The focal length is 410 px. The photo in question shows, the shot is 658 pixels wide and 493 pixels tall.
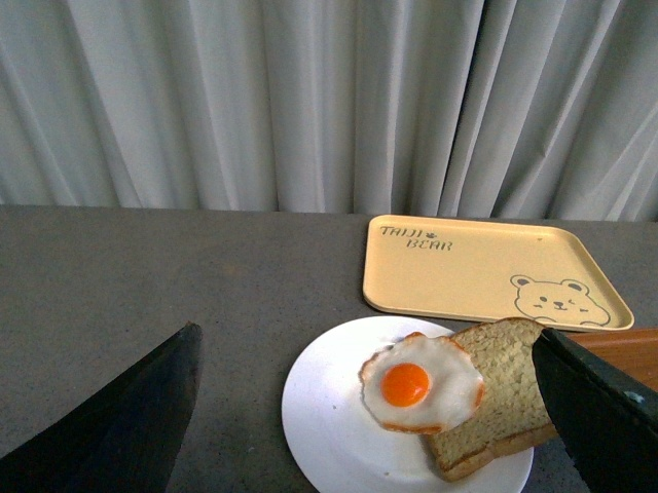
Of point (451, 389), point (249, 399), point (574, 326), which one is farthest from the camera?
point (574, 326)

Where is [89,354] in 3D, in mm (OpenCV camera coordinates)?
(-249, 107, 424)

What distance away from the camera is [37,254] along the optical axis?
1.971 feet

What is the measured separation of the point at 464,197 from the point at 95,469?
0.677 meters

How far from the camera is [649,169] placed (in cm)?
64.1

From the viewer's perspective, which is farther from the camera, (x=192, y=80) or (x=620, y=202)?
(x=620, y=202)

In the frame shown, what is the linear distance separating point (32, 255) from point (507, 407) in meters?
0.650

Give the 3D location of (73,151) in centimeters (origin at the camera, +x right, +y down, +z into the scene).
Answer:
(-42.1, -16.7, 67.1)

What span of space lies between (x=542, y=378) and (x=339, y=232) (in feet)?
1.823

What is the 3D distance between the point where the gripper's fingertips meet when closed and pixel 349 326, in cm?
31.6

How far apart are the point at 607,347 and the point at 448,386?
0.237m

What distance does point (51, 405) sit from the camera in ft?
1.219

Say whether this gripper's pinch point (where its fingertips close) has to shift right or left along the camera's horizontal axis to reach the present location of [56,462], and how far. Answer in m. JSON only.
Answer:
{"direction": "left", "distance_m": 0.048}

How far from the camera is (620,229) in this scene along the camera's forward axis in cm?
64.8

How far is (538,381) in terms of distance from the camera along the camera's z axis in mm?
99

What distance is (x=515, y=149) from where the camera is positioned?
2.065 feet

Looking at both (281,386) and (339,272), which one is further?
(339,272)

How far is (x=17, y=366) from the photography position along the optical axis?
0.412 meters

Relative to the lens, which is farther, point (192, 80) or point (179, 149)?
point (179, 149)

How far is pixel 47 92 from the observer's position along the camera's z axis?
2.012 ft

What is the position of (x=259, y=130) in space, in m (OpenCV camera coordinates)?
(-0.108, -0.190, 0.641)

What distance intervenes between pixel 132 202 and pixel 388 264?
1.489 feet

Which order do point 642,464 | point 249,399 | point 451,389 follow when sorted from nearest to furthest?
1. point 642,464
2. point 451,389
3. point 249,399

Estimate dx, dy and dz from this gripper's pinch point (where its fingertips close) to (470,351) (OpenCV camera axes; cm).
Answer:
(10.7, 6.0, 23.2)

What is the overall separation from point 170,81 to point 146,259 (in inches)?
10.35

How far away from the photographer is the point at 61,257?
591mm

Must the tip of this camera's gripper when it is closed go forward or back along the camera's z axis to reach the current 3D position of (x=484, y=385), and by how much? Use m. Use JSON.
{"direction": "forward", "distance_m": 0.209}
